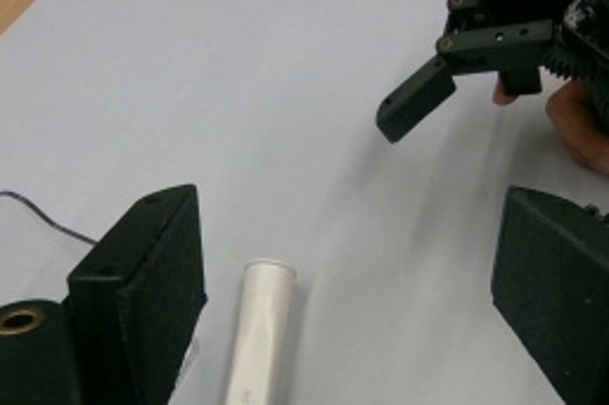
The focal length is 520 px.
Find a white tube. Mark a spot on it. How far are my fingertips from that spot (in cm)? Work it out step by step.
Where the fingertips would meet: at (335, 224), depth ≈ 10.8 cm
White tube: at (257, 356), depth ≈ 23.4 cm
Ahead = object depth − fingertip depth = 23.4 − 10.8 = 12.6 cm
Right of the fingertips ≈ -3.0 cm
Down from the fingertips ≈ 5.4 cm
Straight-line distance = √(ahead² + right² + down²) = √(12.6² + (-3.0)² + 5.4²) = 14.0 cm
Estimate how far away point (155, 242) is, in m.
0.084
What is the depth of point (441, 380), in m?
0.243
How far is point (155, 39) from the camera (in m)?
0.375
